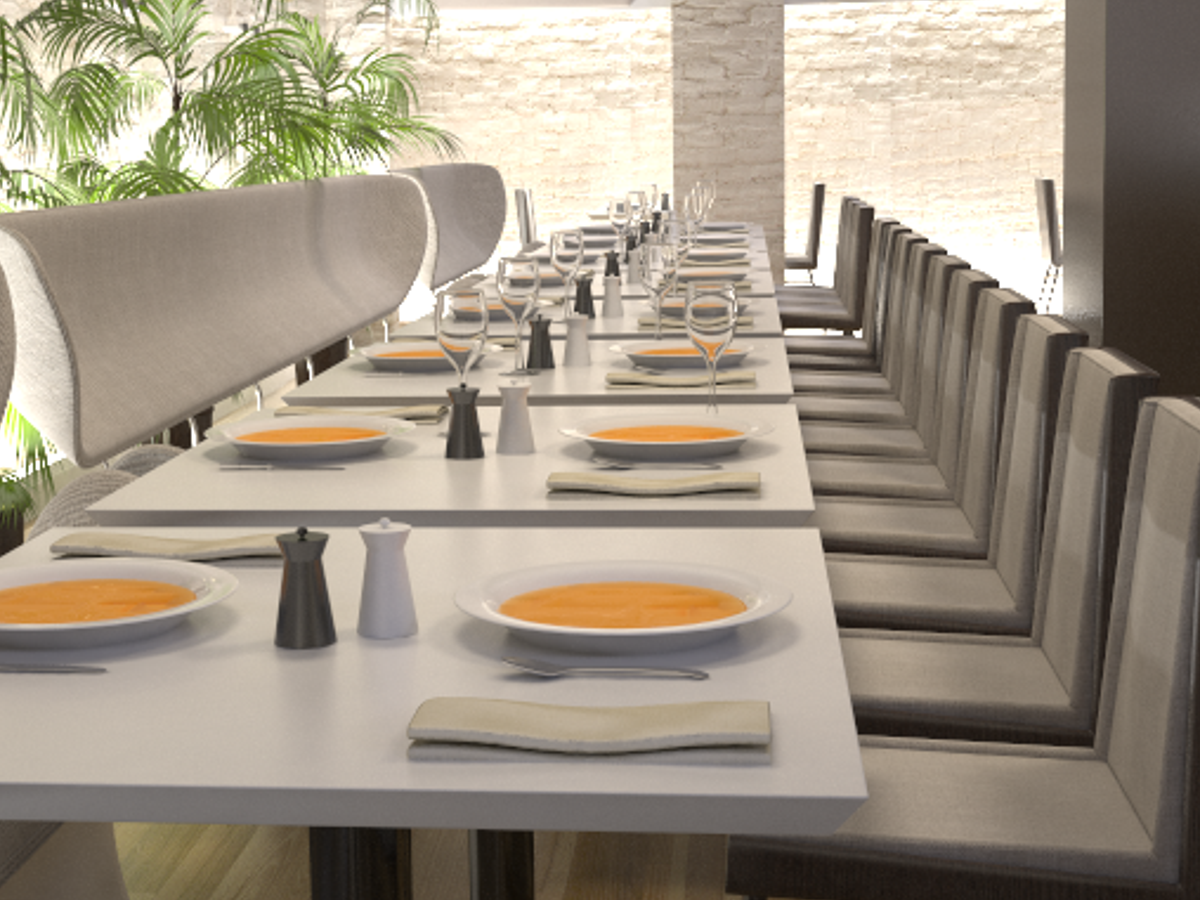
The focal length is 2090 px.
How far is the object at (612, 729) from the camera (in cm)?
163.8
